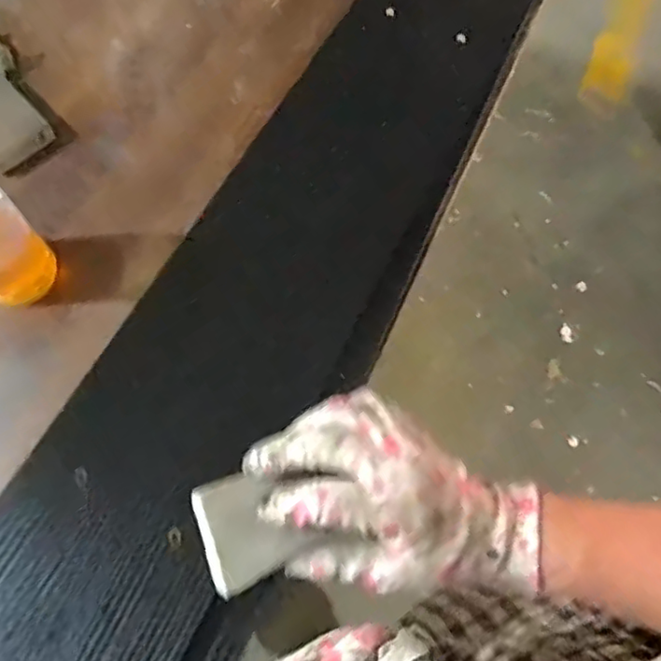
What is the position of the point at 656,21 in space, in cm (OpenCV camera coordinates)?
(86.1, -82.3, 156.8)

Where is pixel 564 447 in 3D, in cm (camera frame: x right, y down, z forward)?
(47.0, 22.6, 129.8)

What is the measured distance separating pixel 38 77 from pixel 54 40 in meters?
0.053

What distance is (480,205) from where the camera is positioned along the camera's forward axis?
4.782 ft

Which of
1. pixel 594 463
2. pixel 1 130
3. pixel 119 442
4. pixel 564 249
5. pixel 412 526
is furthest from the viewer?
pixel 564 249

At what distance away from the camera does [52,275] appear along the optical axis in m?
0.509

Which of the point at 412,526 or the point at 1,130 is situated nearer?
the point at 412,526

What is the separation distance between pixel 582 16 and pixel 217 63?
4.333 ft

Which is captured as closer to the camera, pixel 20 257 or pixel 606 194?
pixel 20 257

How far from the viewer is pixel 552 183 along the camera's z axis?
1497 millimetres

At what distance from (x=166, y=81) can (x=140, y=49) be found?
0.055 meters

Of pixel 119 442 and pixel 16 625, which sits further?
pixel 119 442

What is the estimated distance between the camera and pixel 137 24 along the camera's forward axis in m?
0.614

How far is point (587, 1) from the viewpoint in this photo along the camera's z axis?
152.9 cm

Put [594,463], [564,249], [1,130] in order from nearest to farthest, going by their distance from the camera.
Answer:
[1,130]
[594,463]
[564,249]

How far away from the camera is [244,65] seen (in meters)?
0.600

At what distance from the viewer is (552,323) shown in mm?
1397

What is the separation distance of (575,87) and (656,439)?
882mm

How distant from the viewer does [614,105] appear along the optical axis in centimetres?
154.3

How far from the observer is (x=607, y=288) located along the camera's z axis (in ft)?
4.689

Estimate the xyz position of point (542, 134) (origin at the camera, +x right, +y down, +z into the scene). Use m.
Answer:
(0.533, -0.501, 1.514)

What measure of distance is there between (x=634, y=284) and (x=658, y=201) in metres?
0.238

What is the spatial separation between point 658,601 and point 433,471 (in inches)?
5.02
